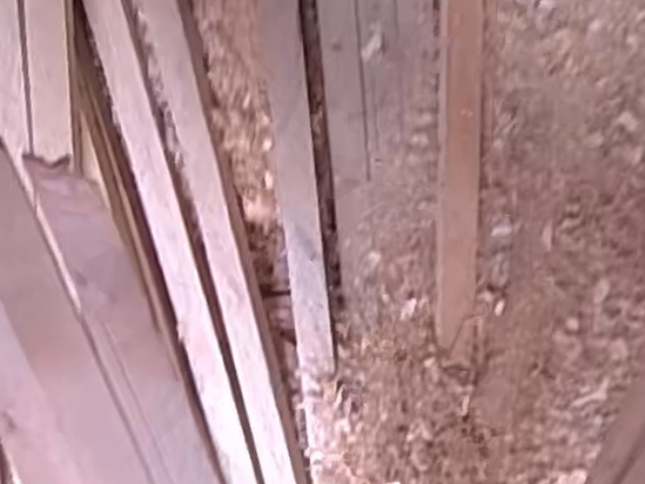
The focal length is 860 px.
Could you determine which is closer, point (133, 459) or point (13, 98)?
point (133, 459)

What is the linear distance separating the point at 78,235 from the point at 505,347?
1.171ft

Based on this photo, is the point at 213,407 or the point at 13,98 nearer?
the point at 13,98

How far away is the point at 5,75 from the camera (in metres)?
0.562

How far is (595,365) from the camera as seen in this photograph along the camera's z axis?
1.978 feet

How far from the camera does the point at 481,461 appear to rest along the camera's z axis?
2.094ft

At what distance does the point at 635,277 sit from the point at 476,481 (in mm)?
193

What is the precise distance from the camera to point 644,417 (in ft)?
1.719

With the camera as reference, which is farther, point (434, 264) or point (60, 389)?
point (434, 264)

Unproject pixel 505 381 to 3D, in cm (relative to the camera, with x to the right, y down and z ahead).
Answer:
(13.4, 10.1, 62.1)

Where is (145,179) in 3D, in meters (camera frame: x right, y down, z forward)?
(-0.120, -0.043, 0.596)

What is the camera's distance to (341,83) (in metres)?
0.569

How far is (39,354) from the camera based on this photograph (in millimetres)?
355

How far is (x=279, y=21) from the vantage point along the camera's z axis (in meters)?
0.544

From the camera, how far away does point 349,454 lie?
0.627 metres

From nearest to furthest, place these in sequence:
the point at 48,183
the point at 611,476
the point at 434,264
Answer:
1. the point at 48,183
2. the point at 611,476
3. the point at 434,264

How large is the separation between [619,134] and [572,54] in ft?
0.209

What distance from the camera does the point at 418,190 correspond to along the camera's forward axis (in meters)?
0.591

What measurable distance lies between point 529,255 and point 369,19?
0.196 metres

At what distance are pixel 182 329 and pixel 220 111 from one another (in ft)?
0.515

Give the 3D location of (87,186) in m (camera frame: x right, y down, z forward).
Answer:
(-0.093, -0.023, 0.353)

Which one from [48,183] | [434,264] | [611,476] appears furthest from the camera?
[434,264]

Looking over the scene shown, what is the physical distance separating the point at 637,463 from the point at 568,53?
26.6 centimetres
